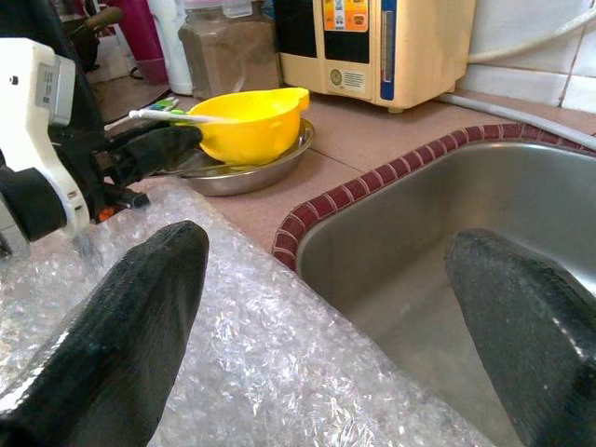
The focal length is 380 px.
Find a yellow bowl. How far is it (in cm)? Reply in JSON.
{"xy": [265, 128], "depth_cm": 32.2}
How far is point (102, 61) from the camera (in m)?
0.766
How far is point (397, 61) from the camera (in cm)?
39.0
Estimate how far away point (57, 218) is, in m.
0.221
